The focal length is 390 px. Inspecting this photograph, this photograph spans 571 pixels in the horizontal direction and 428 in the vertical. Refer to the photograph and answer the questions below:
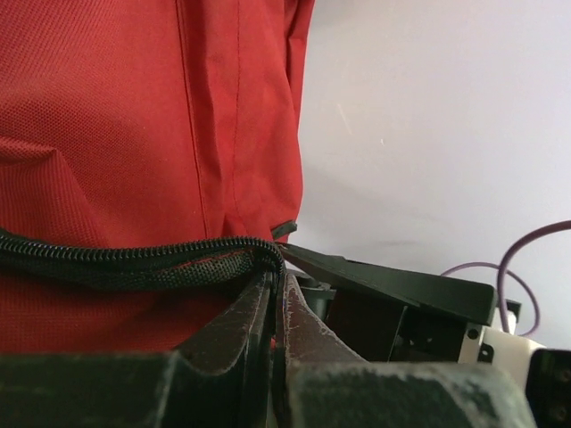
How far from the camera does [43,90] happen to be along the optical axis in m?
0.147

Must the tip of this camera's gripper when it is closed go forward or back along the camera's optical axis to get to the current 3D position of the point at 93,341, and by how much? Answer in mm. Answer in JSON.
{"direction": "forward", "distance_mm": 31}

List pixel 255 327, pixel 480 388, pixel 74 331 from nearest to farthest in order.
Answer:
pixel 480 388 → pixel 255 327 → pixel 74 331

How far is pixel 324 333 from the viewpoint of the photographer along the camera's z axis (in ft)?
0.284

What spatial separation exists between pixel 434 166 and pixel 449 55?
0.626 feet

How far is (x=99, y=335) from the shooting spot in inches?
7.14

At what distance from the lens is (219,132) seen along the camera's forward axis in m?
0.255

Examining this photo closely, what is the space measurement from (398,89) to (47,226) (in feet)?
2.138

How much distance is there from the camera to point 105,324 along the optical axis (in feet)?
0.599

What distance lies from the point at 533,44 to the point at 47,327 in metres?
0.756

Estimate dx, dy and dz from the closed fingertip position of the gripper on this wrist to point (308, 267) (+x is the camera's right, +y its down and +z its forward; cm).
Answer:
(1.6, 0.5, 6.8)

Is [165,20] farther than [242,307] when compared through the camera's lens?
Yes

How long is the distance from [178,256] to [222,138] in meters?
0.128

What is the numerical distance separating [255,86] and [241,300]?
205 millimetres

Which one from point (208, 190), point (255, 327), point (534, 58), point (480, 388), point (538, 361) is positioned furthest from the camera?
point (534, 58)

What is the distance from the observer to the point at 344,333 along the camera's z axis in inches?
9.47

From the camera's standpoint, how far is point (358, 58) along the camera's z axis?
2.284ft

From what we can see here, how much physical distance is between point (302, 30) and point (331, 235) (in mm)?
461

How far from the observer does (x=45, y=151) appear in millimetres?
152

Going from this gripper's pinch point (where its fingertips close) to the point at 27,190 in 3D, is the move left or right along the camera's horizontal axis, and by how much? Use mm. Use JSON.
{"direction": "left", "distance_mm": 97}

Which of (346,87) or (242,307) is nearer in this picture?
(242,307)

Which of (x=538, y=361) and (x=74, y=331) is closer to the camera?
(x=74, y=331)

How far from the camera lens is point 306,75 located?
0.727 metres

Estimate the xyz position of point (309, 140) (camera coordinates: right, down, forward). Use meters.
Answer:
(0.047, -0.143, 0.750)

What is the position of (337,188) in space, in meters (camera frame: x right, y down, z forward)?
(0.103, -0.050, 0.753)

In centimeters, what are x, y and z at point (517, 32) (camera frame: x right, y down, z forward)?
(38.2, -29.9, 61.9)

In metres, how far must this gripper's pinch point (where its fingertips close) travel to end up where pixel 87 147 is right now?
0.099
